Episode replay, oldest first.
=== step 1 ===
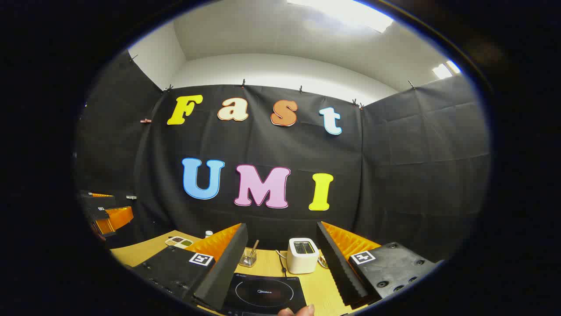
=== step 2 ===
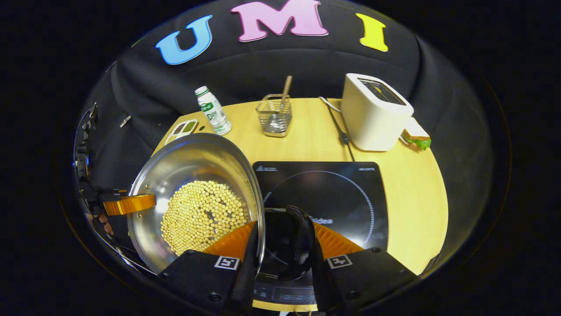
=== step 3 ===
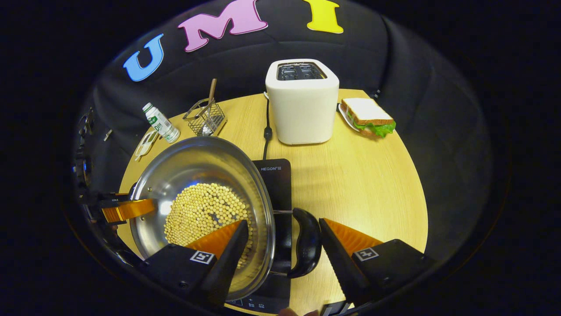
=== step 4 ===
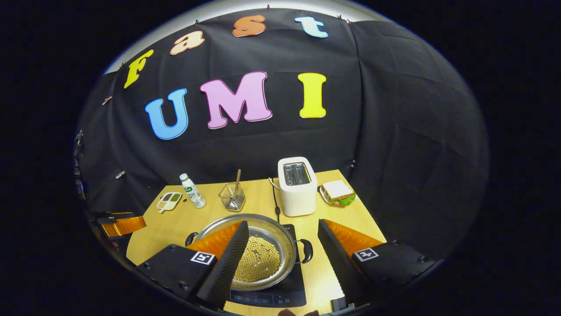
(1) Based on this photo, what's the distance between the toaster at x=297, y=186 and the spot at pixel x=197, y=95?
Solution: about 0.785 meters
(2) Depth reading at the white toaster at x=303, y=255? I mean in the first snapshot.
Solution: about 0.487 meters
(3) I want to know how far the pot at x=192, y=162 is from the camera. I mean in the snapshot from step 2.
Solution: about 0.216 meters
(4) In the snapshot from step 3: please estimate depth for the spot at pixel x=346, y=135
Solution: about 0.311 meters
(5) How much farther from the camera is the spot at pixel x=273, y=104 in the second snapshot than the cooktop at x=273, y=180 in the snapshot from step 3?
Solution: 0.182 meters
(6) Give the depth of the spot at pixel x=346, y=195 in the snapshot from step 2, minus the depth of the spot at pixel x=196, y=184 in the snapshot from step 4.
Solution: -0.594 meters
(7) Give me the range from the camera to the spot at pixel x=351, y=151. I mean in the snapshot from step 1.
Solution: about 1.137 meters
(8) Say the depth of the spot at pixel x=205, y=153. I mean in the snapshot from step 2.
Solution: about 0.200 meters
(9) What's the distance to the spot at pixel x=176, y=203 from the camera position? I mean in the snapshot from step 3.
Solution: about 0.210 meters
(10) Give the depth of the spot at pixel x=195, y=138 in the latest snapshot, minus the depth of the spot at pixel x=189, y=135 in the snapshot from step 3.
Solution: 0.326 meters
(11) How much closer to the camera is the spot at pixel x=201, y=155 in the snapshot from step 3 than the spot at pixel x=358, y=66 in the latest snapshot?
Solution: 0.451 meters
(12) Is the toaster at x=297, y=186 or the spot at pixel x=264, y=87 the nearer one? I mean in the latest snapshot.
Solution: the toaster at x=297, y=186
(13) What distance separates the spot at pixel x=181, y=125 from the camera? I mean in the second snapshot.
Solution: about 0.551 meters
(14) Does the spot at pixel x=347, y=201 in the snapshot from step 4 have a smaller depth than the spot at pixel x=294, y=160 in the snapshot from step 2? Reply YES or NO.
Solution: NO
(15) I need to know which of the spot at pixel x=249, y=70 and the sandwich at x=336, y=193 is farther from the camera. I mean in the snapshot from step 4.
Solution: the spot at pixel x=249, y=70
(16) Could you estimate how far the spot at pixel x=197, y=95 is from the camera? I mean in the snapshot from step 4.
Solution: about 0.638 meters
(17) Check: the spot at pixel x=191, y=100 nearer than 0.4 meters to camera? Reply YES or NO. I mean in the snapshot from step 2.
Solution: NO
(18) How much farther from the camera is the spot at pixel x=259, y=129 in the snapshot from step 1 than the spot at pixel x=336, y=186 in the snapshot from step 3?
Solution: 0.837 meters
